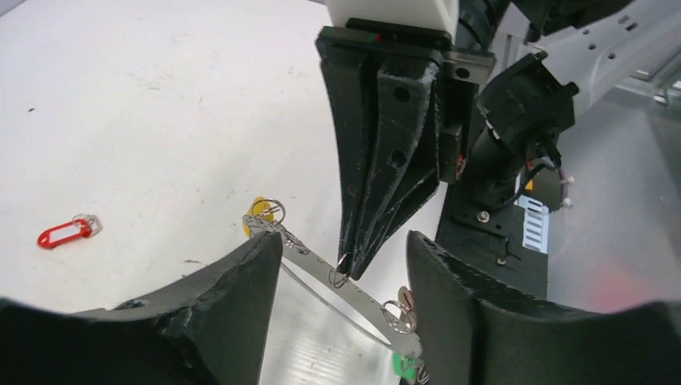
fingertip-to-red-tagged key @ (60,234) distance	35.7 centimetres
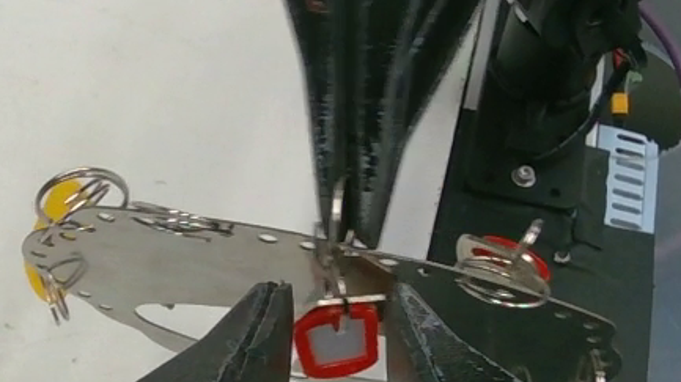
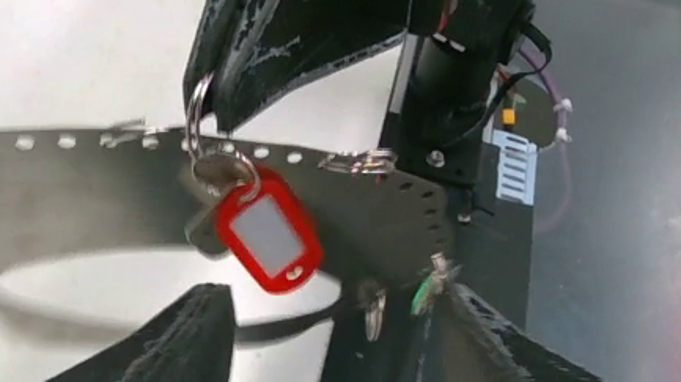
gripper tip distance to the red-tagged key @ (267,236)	2.9 centimetres
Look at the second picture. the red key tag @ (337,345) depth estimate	17.0 centimetres
